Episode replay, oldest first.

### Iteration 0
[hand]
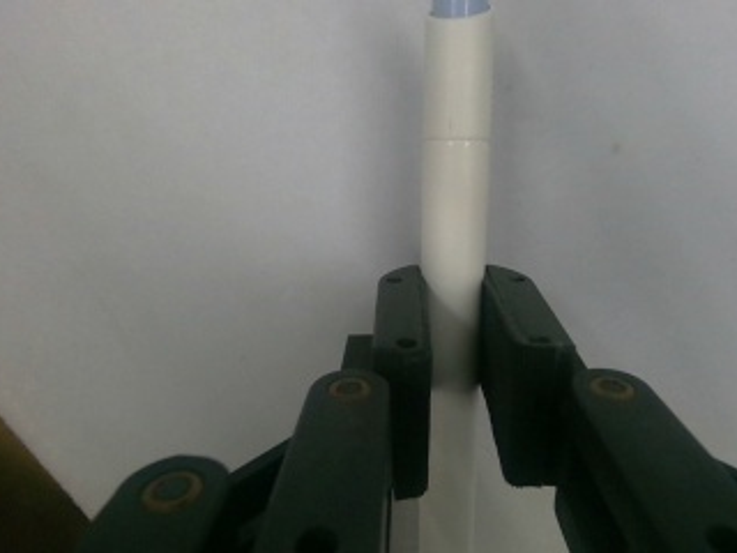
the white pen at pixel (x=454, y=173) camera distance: 86 mm
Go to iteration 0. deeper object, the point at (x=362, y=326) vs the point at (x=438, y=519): The point at (x=362, y=326)

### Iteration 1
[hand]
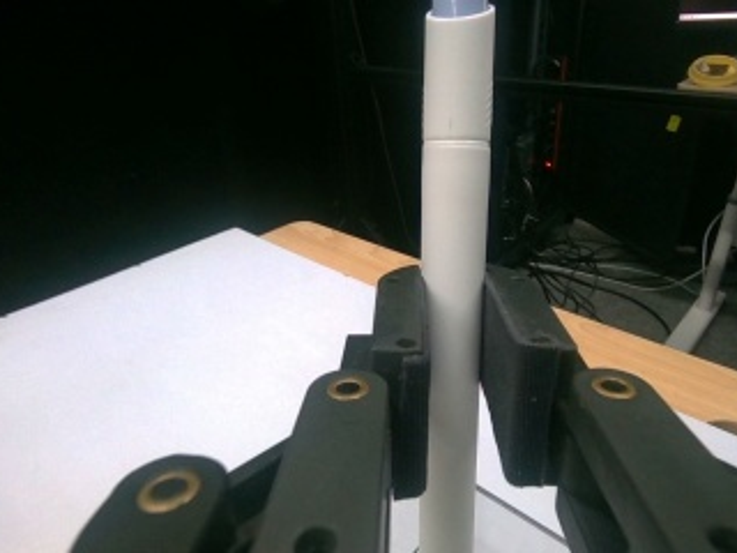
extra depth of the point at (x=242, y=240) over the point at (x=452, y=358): 519 mm
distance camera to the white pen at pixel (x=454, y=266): 92 mm
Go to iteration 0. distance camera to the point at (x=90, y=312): 117 mm
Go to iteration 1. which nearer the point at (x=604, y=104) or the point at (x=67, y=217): The point at (x=67, y=217)
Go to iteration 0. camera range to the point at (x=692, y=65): 114 mm
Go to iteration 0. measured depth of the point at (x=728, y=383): 125 mm
